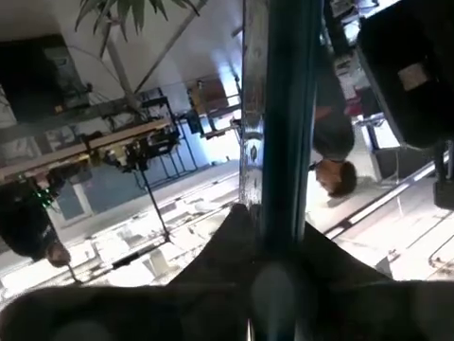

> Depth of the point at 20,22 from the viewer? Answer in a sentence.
The camera is 1.90 meters from the point at 20,22.
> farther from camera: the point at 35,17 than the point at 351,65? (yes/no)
no
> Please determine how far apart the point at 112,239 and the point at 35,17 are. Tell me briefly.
Close to 2.95 meters.
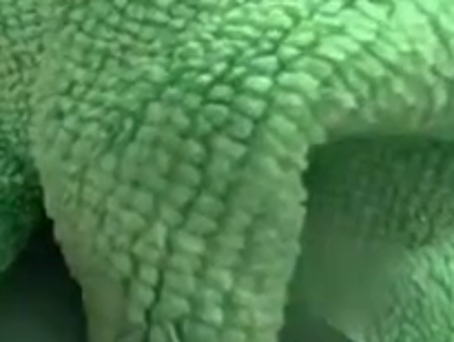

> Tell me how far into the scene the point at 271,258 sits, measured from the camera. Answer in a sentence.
That's 0.07 meters.
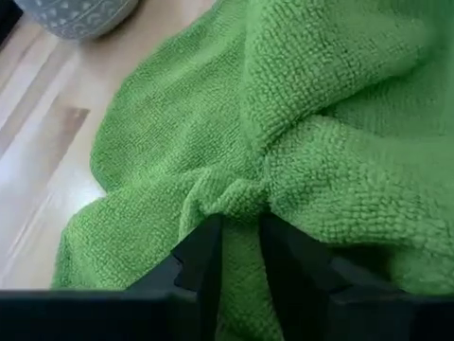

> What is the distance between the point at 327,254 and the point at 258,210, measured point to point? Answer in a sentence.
The distance is about 0.04 meters.
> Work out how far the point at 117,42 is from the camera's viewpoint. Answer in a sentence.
That's 0.23 meters.
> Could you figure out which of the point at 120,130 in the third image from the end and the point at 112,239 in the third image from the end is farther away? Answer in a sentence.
The point at 112,239 in the third image from the end is the farther one.
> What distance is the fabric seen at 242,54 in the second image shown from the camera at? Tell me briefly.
Close to 0.07 meters.
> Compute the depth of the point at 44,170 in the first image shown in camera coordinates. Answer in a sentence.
It's about 2.24 meters away.
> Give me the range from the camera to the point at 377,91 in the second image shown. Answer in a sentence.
It's 0.07 meters away.
